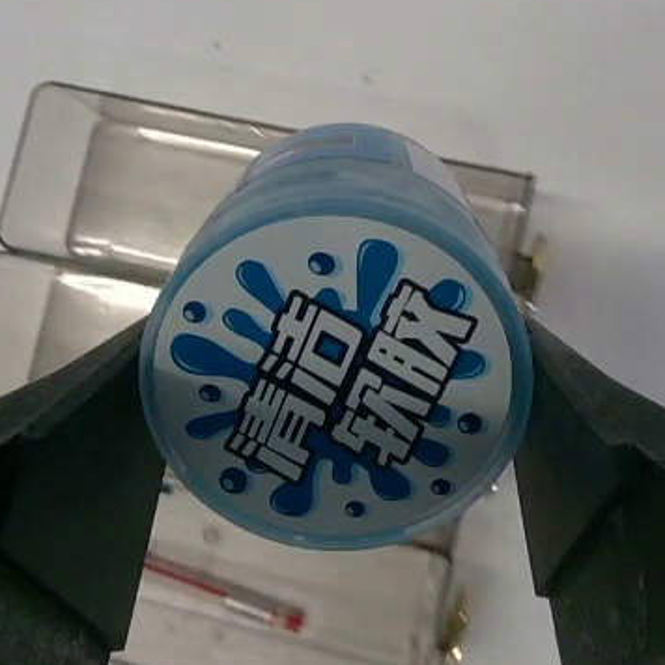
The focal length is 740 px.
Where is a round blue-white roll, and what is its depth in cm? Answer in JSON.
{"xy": [339, 353], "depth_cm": 11.1}
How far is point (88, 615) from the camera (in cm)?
9.9
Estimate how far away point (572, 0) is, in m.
0.373
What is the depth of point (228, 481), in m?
0.118
